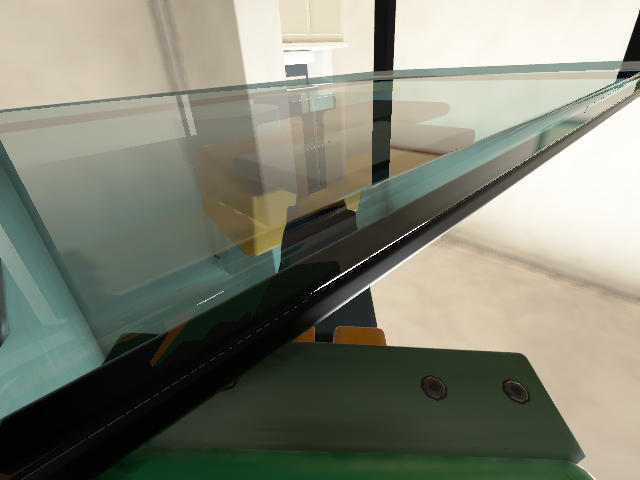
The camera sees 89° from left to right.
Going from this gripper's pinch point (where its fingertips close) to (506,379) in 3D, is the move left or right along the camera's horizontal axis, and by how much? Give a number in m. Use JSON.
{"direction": "right", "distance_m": 0.035}

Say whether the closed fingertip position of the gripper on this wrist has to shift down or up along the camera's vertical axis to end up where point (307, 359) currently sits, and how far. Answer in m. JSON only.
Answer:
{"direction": "down", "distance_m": 0.049}

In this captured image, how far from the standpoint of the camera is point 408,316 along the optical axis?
2.537 meters

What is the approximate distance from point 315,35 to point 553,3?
1.727 metres

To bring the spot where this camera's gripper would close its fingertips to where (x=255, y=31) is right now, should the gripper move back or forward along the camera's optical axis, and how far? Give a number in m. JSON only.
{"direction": "forward", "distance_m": 1.301}

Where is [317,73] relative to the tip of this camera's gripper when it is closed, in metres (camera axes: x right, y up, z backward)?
(-0.021, 1.375, -2.557)

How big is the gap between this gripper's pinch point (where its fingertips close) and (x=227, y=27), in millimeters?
1653

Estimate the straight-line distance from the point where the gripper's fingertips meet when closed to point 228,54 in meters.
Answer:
1.670

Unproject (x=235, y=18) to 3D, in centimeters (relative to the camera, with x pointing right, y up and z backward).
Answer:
(-36.6, 95.8, -139.9)

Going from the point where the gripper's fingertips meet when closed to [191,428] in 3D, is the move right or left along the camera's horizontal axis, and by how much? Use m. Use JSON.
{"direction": "left", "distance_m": 0.019}

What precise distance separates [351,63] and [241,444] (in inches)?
132.26

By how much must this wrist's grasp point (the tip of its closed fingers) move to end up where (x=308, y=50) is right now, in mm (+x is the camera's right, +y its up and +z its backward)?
(-77, 1240, -1997)

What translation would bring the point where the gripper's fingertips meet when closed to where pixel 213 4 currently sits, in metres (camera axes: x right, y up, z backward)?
(-0.486, 1.048, -1.310)

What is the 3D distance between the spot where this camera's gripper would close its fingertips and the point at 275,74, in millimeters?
1654

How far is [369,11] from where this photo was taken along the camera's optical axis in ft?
9.560

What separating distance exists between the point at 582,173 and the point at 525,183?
398mm

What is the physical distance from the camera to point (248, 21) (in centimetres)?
143.2

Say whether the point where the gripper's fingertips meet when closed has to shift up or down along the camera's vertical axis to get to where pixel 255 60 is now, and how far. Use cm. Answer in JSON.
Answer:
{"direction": "up", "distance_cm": 81.1}

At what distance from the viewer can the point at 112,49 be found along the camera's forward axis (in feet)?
5.793

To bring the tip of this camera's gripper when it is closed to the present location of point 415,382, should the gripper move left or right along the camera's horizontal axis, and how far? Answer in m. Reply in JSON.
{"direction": "right", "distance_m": 0.017}
